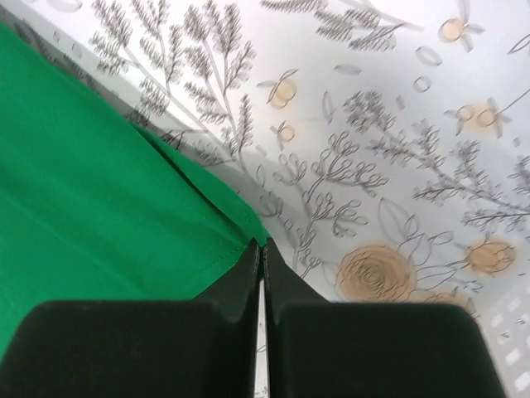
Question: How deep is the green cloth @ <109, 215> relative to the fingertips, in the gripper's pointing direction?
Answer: 3.2 centimeters

